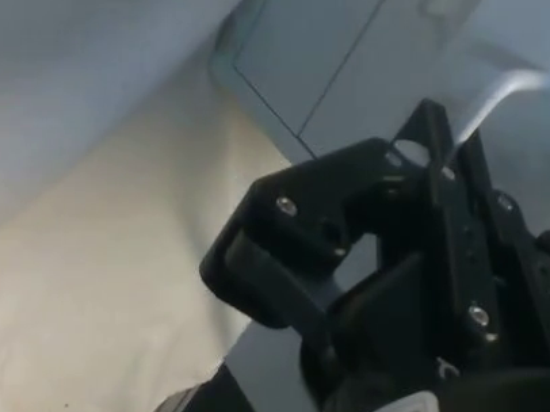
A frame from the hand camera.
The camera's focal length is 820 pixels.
The distance from the camera to the point at column 369, row 54 is 50.9 centimeters.
The camera sees the point at column 198, row 140 at a depth of 66.0 centimeters.
The point at column 29, row 376 sits 78.3 centimeters from the camera.
From the viewpoint of this photo, the point at column 206, row 380 is 109.6 centimeters away.
The point at column 178, row 171 sits deeper in the scene than the point at column 16, row 128, by 14.9 centimeters.
The real-world distance between the point at column 87, row 258 and the point at column 29, row 376 is approximately 16.4 centimeters.
